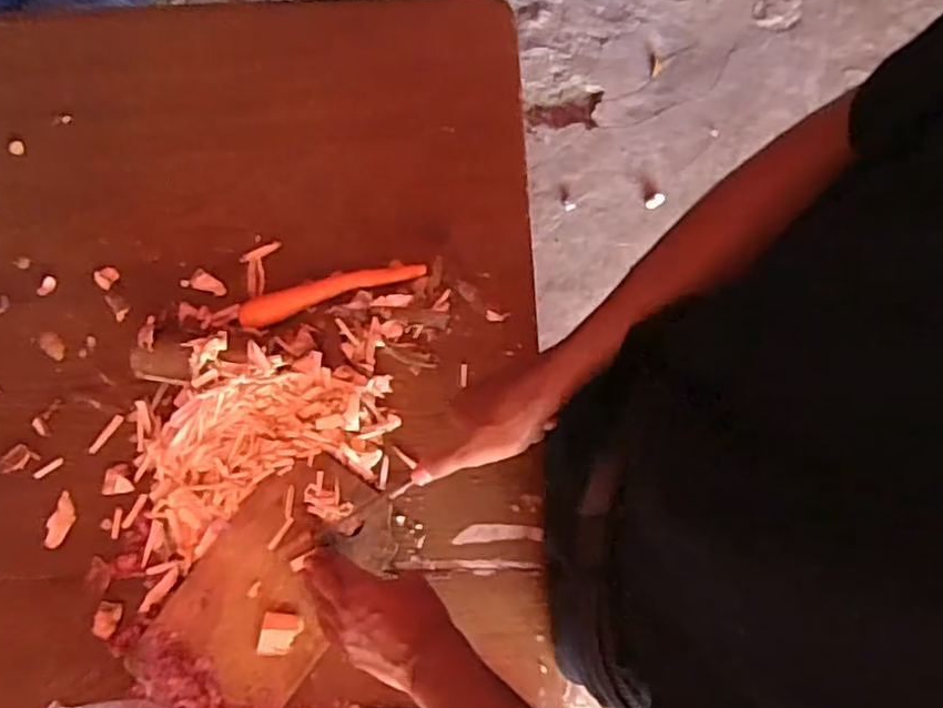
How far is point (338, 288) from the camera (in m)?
0.68
